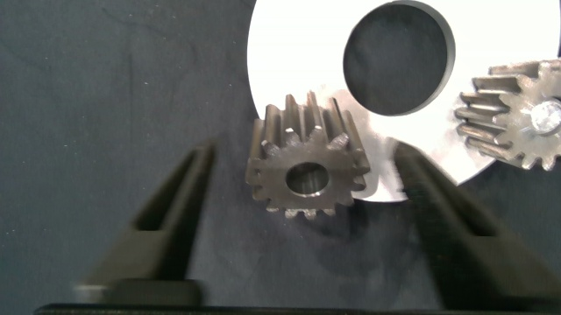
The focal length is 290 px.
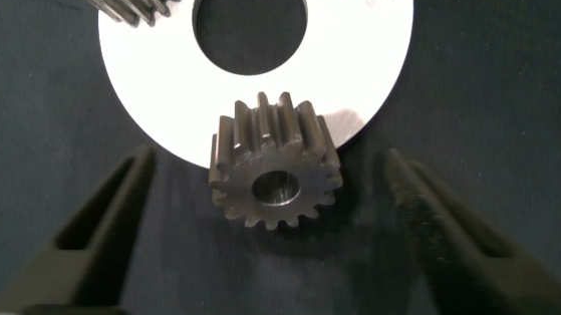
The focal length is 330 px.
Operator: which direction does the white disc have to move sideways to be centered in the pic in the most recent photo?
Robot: Right
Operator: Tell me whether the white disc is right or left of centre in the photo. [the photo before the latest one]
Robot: Right
